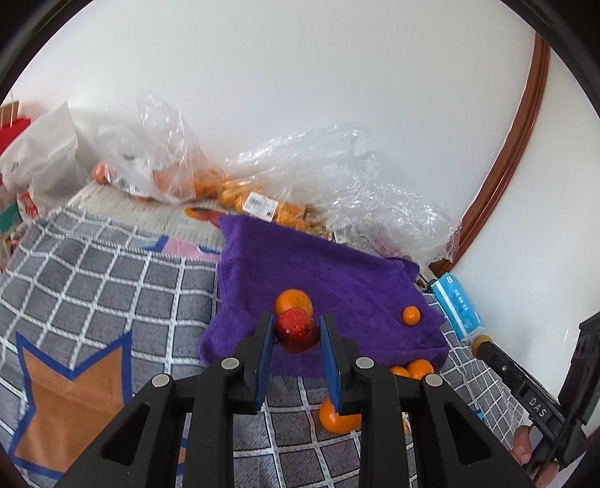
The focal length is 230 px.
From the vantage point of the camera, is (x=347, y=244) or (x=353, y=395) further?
(x=347, y=244)

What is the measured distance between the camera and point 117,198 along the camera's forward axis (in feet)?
0.875

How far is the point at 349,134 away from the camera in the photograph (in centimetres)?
33.7

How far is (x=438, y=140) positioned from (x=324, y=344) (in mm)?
608

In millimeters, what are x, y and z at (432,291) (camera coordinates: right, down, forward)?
(323, 72, 479)

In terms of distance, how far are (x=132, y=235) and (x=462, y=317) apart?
1.969 feet

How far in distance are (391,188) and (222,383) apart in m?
0.414

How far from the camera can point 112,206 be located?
0.250 meters

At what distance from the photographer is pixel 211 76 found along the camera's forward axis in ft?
1.005

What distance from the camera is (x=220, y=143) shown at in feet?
1.297

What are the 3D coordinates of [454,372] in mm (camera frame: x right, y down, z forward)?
(267, 188, 289)

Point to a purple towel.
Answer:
(330,270)

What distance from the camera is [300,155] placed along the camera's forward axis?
37.7 centimetres

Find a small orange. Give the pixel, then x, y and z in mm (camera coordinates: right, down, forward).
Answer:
(411, 315), at (188, 90, 339)

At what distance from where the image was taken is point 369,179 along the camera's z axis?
0.437 meters

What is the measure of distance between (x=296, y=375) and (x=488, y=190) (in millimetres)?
781

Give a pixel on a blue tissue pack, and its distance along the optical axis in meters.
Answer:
(459, 304), 0.404 meters

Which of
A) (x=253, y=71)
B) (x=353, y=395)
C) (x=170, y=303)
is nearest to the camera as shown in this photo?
(x=353, y=395)

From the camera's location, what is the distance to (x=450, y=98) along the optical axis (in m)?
0.374

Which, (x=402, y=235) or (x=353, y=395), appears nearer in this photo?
(x=353, y=395)

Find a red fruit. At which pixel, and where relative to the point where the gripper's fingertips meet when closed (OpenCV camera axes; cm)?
(297, 330), offset (0.1, 0.0, -1.7)
